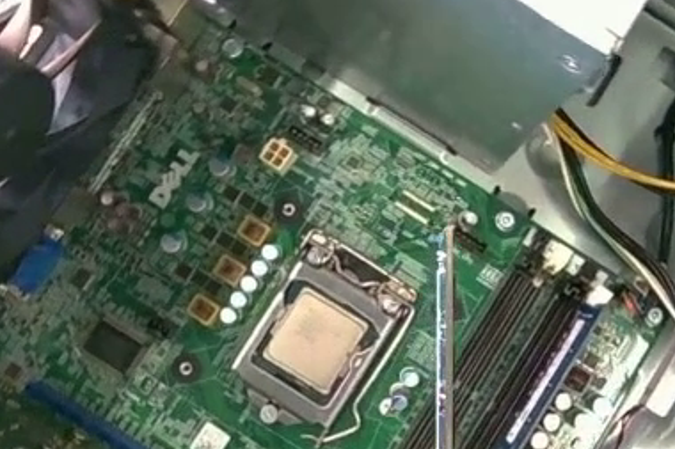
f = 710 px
Looking at a see-through print of this image from behind, is the processor socket near x=318, y=336 to the right or left of the black memory sockets near x=498, y=336?
=> right
Suppose the blue strip near x=558, y=364 is pushed on its right side, camera view. Does it slide toward the processor socket near x=318, y=336?
=> yes
If one sentence says the black memory sockets near x=498, y=336 is not left of centre and another says the black memory sockets near x=498, y=336 is not right of centre, which sentence is correct, the first or the second?
=> the first
Which thirds line could the blue strip near x=558, y=364 reach without crossing the centre of the frame: right or left?
=> right
